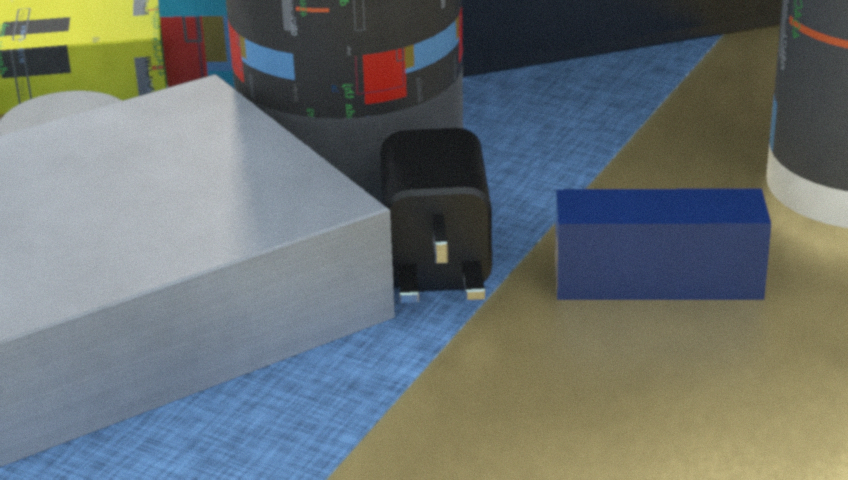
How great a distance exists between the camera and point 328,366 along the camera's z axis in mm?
536

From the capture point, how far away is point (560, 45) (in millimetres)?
721

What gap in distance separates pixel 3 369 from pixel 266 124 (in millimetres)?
149

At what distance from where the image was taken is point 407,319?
1.832ft

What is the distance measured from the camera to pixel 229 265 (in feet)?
1.674

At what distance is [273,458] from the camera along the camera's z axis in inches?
19.55

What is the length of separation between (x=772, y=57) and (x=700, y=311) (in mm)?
208

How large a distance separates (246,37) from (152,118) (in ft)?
0.147

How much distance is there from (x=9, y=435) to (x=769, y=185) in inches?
11.81

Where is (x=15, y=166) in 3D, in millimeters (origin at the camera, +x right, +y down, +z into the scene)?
(-140, -25, 567)

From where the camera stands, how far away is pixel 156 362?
1.676ft

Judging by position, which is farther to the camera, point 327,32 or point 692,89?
point 692,89

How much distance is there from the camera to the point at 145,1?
72.3 centimetres

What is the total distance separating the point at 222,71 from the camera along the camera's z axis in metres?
0.706

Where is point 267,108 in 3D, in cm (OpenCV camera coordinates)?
(-5.8, -4.8, 60.9)

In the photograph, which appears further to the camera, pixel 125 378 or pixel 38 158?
pixel 38 158

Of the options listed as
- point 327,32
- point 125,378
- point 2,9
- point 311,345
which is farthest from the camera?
point 2,9
